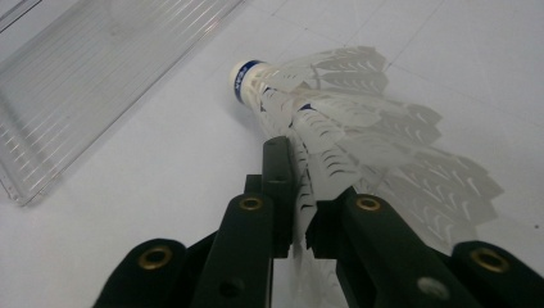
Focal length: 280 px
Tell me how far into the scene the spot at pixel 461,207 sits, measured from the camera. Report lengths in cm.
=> 10.0 centimetres
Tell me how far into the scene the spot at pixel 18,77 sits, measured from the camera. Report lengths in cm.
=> 22.8 centimetres
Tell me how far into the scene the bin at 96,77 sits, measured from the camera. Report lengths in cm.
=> 20.6 centimetres
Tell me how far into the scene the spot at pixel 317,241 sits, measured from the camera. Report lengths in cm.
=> 7.9 centimetres
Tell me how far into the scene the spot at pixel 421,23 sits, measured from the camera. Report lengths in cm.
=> 16.4 centimetres
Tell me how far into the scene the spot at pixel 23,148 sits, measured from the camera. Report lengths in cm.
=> 19.1 centimetres
